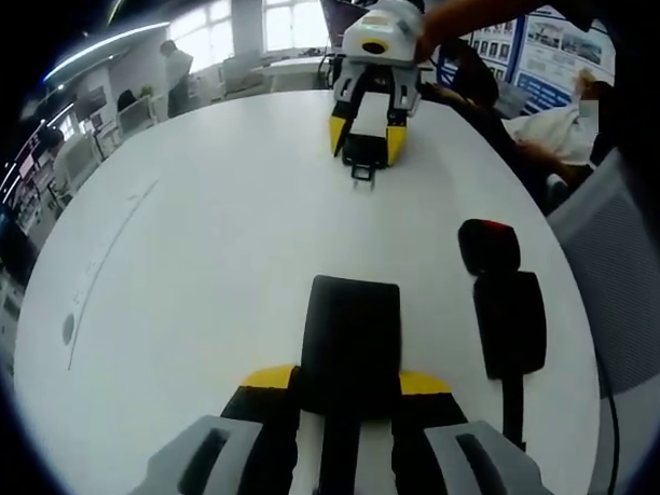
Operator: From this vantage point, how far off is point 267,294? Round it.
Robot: 15 cm
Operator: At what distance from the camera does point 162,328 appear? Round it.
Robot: 13 cm
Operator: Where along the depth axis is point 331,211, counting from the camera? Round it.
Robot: 20 cm
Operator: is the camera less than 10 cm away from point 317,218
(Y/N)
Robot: N
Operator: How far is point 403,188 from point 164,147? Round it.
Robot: 48 cm
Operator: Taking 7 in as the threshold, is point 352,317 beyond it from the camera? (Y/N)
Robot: N
